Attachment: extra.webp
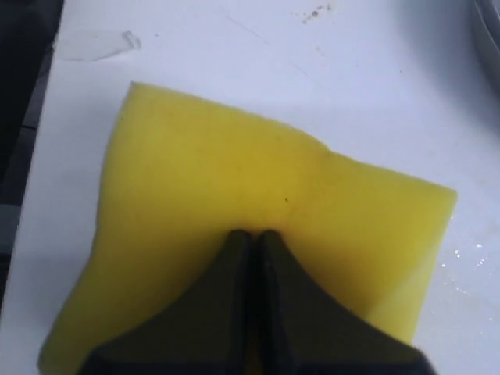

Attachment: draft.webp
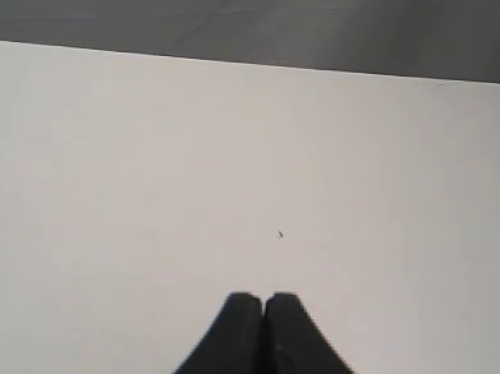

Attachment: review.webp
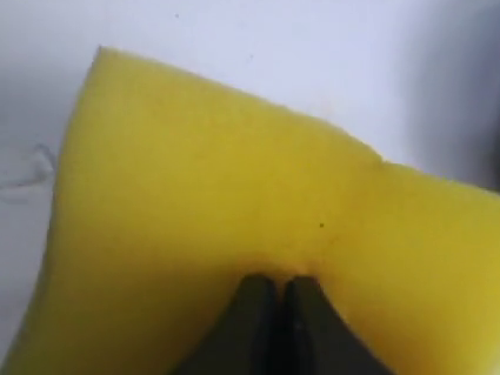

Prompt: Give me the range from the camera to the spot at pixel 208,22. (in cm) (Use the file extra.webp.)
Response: Somewhere near 21.0 centimeters.

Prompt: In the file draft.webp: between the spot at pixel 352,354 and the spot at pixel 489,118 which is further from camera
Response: the spot at pixel 489,118

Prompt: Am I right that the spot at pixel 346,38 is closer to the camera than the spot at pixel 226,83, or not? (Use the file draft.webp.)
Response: No

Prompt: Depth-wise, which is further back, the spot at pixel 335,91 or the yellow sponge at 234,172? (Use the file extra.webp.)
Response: The spot at pixel 335,91 is deeper.

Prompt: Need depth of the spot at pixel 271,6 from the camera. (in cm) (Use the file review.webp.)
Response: It's 25.6 centimeters away.

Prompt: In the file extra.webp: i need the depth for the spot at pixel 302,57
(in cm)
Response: I'd estimate 20.6 centimeters.

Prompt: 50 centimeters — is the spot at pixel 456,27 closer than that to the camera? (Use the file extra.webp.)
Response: Yes

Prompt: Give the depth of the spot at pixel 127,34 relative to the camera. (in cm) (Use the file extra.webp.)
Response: 20.3 centimeters or so.

